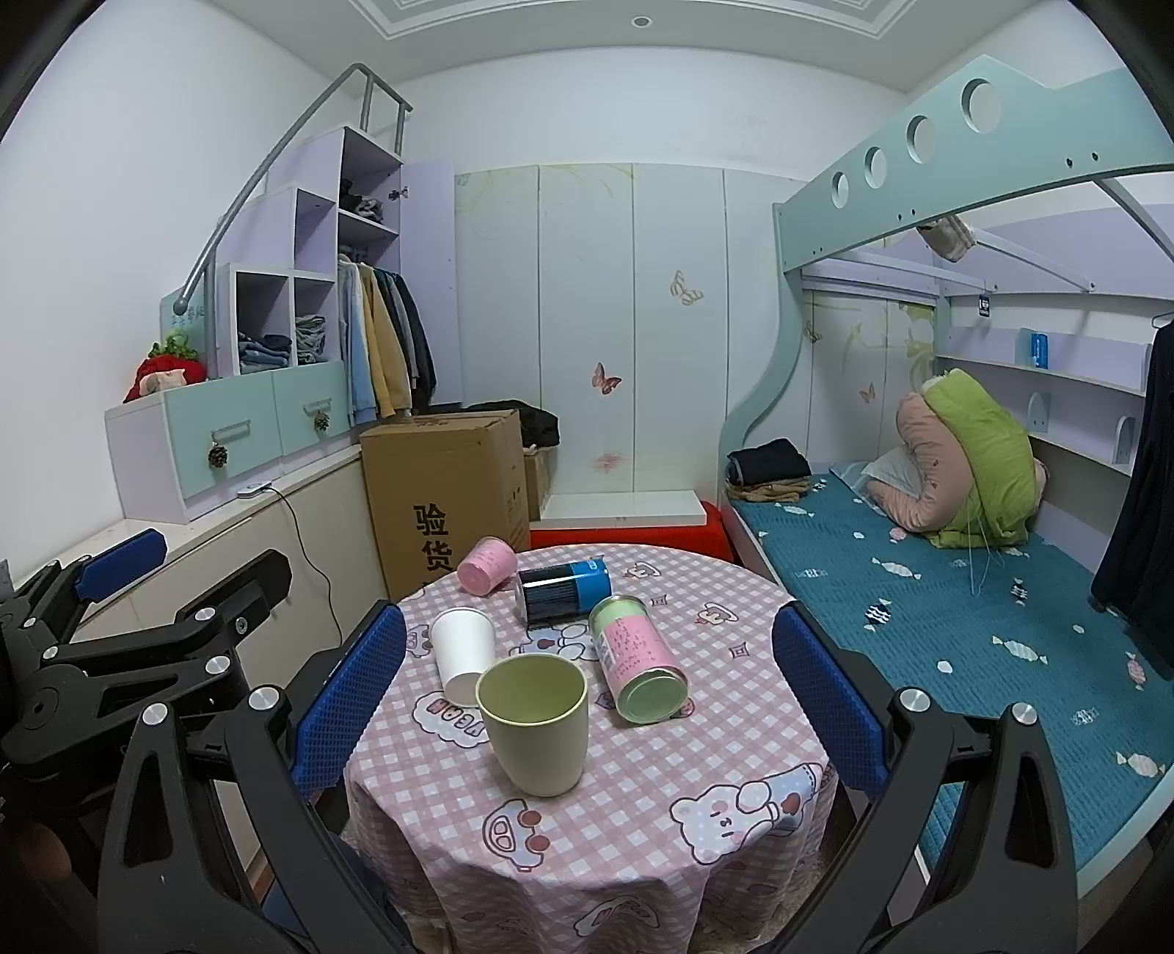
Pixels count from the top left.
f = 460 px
> Of the pink cup at <487, 562> and the round table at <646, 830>, which sits deeper in the scene? Tell me briefly.
the pink cup
> How wide do my fingers need to spread to hold the pink cup at <487, 562>? A rough figure will do. Tell me briefly.
Best guess: 9 cm.
> What's the straight distance from the white paper cup at <462, 654> over to the pink cup at <487, 562>? A rough figure will do. Tell me briefly.
Somewhere around 21 cm.
